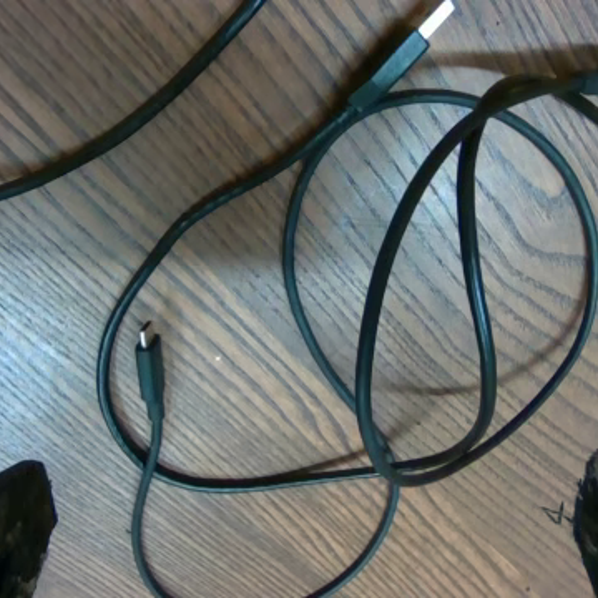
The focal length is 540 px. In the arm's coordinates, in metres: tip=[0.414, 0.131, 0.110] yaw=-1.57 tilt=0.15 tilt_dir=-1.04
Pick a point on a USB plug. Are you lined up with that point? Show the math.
USB plug: at (416, 42)
Going straight down, the gripper lands at: (276, 276)
Error right in the image ≈ 0.042 m
Error up in the image ≈ 0.079 m
Image right, in the arm's axes = (cos(yaw), sin(yaw)) = (cos(-1.57), sin(-1.57)) = (0.001, -1.000)
Image up, in the arm's axes = (-sin(yaw), cos(yaw)) = (1.000, 0.001)
Move = error right × image right + error up × image up = 0.042 × (0.001, -1.000) + 0.079 × (1.000, 0.001) = (0.079, -0.042) m
Goal = tip + move = (0.414, 0.131) + (0.079, -0.042) = (0.493, 0.089) m
Length of the move = √(0.079² + (-0.042)²) = 0.089 m
Lined up (within 0.02 m)? 0.089 ≥ 0.02, so no
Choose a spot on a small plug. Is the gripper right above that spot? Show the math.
Small plug: at (147, 348)
Going straight down, the gripper lands at: (276, 276)
Error right in the image ≈ -0.048 m
Error up in the image ≈ -0.024 m
Image right, in the arm's axes = (cos(yaw), sin(yaw)) = (cos(-1.57), sin(-1.57)) = (0.001, -1.000)
Image up, in the arm's axes = (-sin(yaw), cos(yaw)) = (1.000, 0.001)
Move = error right × image right + error up × image up = -0.048 × (0.001, -1.000) + (-0.024) × (1.000, 0.001) = (-0.024, 0.048) m
Goal = tip + move = (0.414, 0.131) + (-0.024, 0.048) = (0.390, 0.179) m
Length of the move = √((-0.024)² + 0.048²) = 0.054 m
Lined up (within 0.02 m)? 0.054 ≥ 0.02, so no
